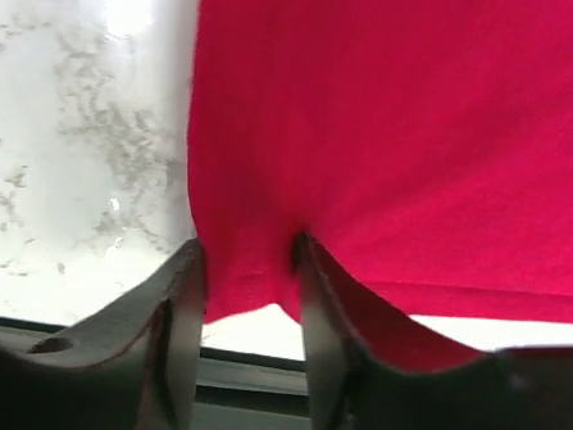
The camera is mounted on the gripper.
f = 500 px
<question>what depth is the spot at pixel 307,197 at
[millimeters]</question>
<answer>140</answer>
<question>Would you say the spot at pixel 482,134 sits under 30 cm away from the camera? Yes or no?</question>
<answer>Yes</answer>
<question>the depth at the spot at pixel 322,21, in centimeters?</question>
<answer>11.1</answer>
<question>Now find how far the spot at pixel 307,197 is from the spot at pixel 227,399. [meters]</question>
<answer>0.103</answer>
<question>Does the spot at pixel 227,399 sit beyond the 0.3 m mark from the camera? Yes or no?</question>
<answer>No</answer>
